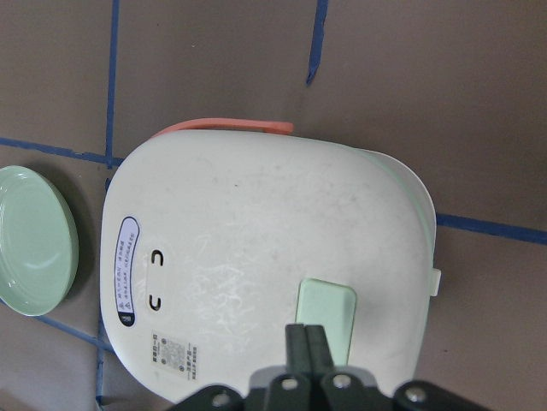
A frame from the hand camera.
[request] Judge whether the cooker at (256,257) lies more than 0.08 m away from the camera.
[A] Yes [B] No
[reply] A
[request] Compare the depth of the spot at (226,186) and the spot at (153,30). Which is farther?
[A] the spot at (226,186) [B] the spot at (153,30)
[reply] B
[request] From where the camera stands, is the spot at (143,332) or the spot at (299,290) closer?
[A] the spot at (299,290) [B] the spot at (143,332)
[reply] A
[request] The button at (328,313) and the spot at (185,142): which of them is farther from the lens?
[A] the button at (328,313) [B] the spot at (185,142)
[reply] B
